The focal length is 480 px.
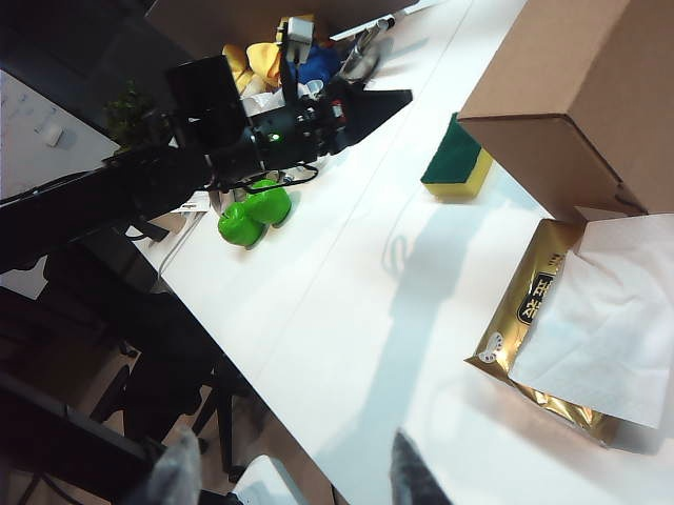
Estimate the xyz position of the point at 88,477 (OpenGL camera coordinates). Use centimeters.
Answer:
(-23.6, -21.0, -44.6)

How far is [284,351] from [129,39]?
3.578m

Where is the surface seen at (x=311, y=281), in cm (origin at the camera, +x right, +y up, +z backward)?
(-4.7, -4.5, -70.6)

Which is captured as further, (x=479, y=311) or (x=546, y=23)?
(x=479, y=311)

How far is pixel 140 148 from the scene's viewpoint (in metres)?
0.429

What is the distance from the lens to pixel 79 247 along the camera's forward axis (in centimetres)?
161.0

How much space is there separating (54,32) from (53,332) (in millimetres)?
2204

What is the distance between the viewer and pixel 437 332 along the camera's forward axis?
18.94 inches

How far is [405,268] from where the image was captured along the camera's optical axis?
1.852 ft

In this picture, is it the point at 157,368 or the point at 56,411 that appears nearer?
the point at 56,411

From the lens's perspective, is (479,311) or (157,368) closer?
(479,311)

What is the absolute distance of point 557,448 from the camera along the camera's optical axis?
13.67 inches

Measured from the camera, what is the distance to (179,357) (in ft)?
5.775

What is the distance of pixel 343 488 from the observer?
472 mm

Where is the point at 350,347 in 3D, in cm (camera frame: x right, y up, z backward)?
(0.8, -11.5, -56.9)

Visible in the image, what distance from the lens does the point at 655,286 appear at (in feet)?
0.967

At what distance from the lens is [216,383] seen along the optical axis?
2040mm

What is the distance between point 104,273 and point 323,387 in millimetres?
1375

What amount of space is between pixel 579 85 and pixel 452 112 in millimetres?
403

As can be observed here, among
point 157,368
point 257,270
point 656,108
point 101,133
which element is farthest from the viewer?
point 101,133

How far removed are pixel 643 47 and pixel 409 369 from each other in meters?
0.334

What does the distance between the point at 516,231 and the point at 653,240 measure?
0.566 ft

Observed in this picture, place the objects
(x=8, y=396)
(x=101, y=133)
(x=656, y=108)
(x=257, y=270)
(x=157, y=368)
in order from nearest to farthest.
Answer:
(x=656, y=108) < (x=8, y=396) < (x=257, y=270) < (x=157, y=368) < (x=101, y=133)
